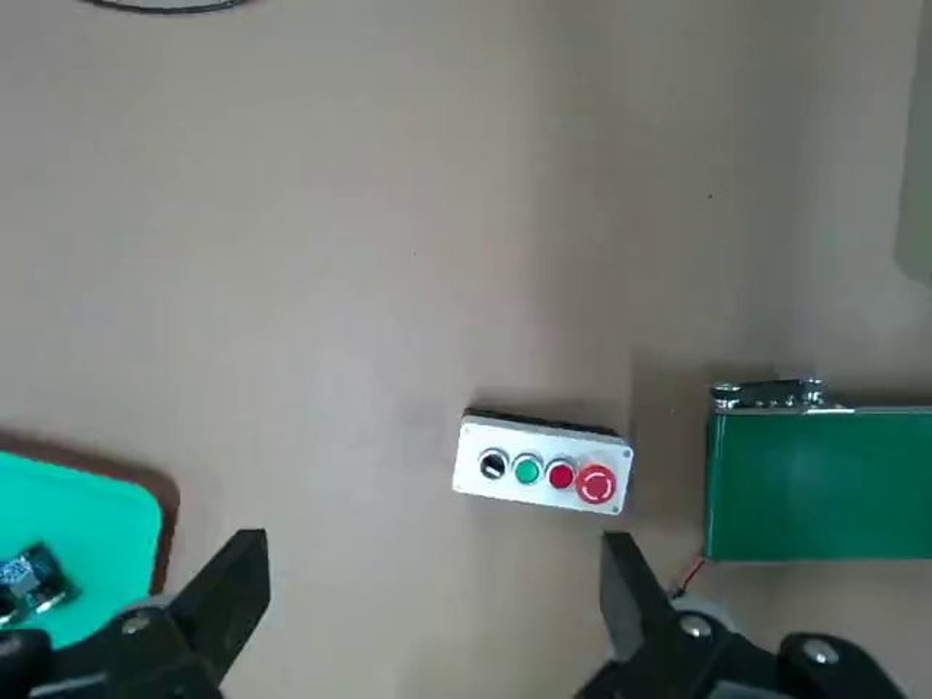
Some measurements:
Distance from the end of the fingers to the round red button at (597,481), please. approximately 40.4 centimeters
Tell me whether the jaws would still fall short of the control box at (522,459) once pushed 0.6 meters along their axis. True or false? false
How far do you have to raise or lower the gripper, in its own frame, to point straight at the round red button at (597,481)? down 11.3 centimeters
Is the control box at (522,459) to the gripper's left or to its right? right
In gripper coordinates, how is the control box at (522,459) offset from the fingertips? right 5.3 centimeters; down 9.6 centimeters; forward 38.0 centimeters
